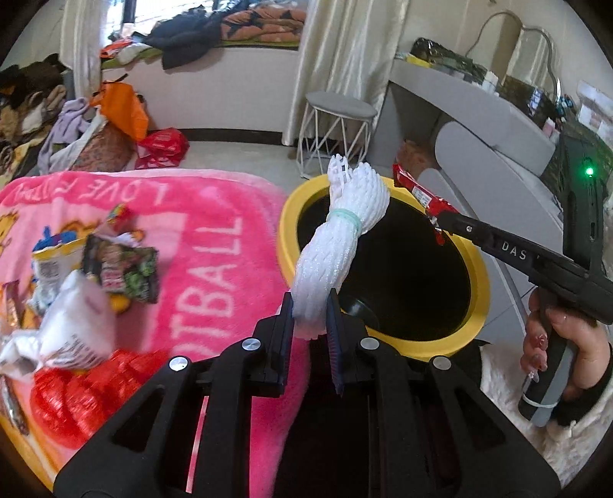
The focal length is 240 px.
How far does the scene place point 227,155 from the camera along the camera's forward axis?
130.3 cm

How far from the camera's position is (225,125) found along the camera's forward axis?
131.5cm

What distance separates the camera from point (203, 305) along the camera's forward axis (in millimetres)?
191

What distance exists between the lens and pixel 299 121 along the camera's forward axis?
110.6cm

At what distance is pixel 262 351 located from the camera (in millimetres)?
77

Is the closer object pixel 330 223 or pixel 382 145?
pixel 330 223

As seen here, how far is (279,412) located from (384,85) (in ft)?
4.746

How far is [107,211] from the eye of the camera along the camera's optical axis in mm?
231

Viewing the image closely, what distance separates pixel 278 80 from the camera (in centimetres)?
110.9

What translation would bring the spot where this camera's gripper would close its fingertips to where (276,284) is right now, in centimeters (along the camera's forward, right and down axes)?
(9.4, -2.8, 0.4)

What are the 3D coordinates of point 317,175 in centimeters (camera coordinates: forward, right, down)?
(125.3, 5.9, -37.5)

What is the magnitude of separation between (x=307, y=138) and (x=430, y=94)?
70.1 cm

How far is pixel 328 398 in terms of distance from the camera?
167 millimetres

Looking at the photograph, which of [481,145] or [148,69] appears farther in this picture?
[148,69]

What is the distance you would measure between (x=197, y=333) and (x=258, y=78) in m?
1.392

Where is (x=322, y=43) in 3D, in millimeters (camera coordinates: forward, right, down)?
(861, 79, -998)

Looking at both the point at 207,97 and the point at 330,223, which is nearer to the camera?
the point at 330,223

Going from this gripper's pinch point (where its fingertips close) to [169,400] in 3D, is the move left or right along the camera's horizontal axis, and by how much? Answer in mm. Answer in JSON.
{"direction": "left", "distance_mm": 39}

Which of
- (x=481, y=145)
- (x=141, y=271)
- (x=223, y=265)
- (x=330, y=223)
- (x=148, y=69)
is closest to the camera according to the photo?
(x=330, y=223)

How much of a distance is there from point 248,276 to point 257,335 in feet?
0.463

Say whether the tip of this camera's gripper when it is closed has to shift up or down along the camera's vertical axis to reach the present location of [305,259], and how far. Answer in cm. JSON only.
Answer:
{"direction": "up", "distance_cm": 2.7}

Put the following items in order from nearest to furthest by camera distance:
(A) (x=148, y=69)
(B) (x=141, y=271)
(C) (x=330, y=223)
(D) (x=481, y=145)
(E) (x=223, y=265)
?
(C) (x=330, y=223), (B) (x=141, y=271), (E) (x=223, y=265), (D) (x=481, y=145), (A) (x=148, y=69)

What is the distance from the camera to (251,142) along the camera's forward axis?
142.4cm

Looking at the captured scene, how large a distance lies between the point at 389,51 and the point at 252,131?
0.979 meters

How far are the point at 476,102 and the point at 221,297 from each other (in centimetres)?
78.2

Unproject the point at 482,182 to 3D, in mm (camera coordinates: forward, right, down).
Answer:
(492, 475, -167)

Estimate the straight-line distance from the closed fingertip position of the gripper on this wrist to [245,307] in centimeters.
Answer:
9.1
